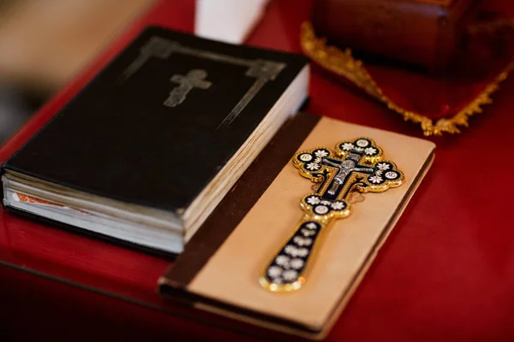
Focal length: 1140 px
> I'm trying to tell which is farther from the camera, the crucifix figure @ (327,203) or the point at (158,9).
That would be the point at (158,9).
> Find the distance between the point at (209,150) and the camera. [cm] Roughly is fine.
Maybe 113 cm.
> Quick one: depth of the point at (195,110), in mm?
Maybe 1194 mm.
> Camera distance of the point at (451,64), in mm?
Estimated at 1316 mm.
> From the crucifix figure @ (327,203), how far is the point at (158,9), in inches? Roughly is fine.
Estimated: 21 in.
